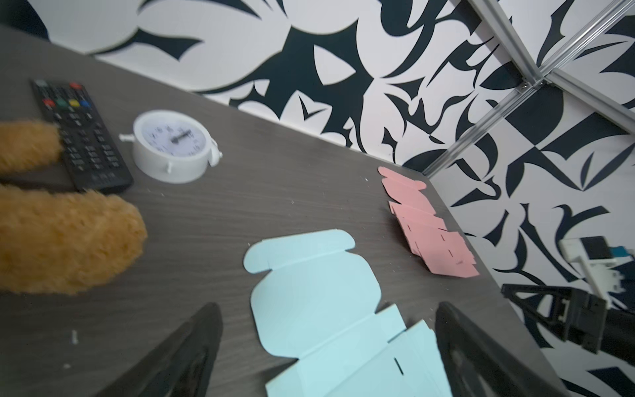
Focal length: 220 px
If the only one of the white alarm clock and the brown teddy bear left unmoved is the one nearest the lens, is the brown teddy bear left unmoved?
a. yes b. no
a
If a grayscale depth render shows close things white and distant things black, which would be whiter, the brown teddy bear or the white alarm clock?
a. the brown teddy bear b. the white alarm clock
a
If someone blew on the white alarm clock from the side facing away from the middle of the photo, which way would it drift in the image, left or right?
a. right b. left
a
